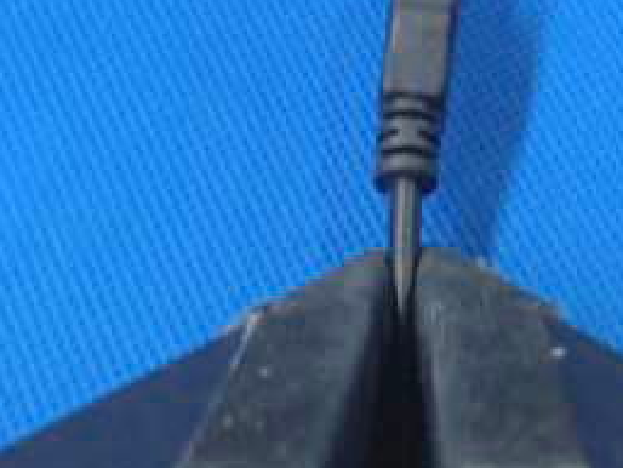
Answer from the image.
Work out how far pixel (x=493, y=103) is from the camera's viewpoint. Answer in inches. Digits only. Answer: 7.0
Between pixel (x=541, y=377) and pixel (x=580, y=163), how far is it (inches)? Digits only. Answer: 2.4
Which has the larger depth value, pixel (x=410, y=153) or pixel (x=602, y=71)? Answer: pixel (x=602, y=71)
farther from camera: pixel (x=580, y=163) or pixel (x=541, y=377)? Answer: pixel (x=580, y=163)
depth of pixel (x=376, y=78)
Answer in inches. Digits only. Answer: 7.0
